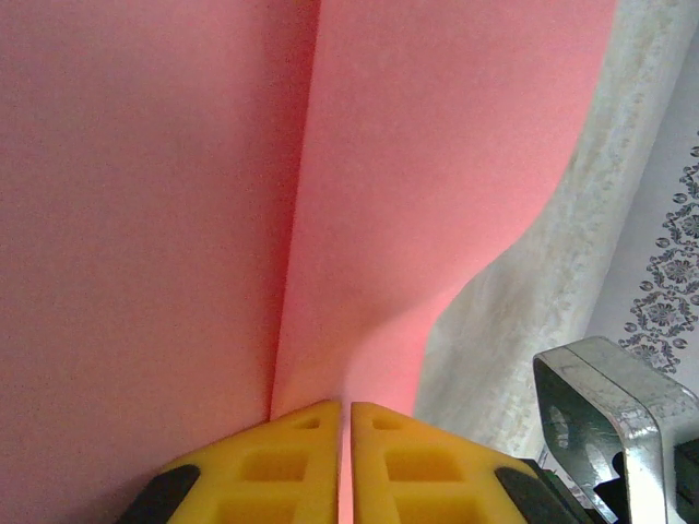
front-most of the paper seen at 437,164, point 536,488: Point 536,488
